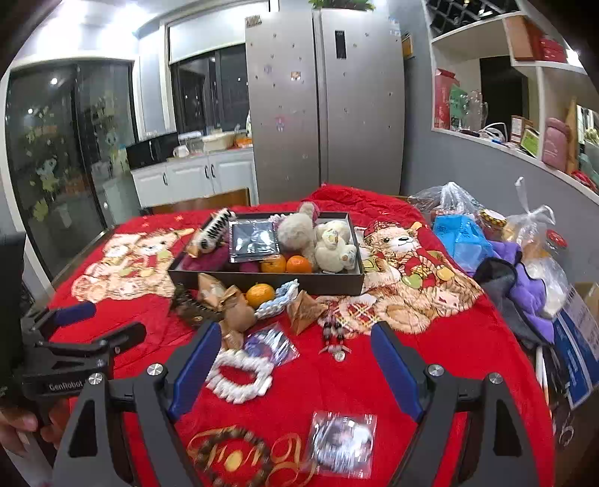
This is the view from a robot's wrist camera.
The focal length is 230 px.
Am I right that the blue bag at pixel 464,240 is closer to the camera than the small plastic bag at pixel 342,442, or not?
no
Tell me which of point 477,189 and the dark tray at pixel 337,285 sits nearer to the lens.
the dark tray at pixel 337,285
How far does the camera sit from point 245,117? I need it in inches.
72.3in
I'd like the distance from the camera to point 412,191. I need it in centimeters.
120.4cm
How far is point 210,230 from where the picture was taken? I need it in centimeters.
33.4cm
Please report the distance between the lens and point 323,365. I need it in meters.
0.238m
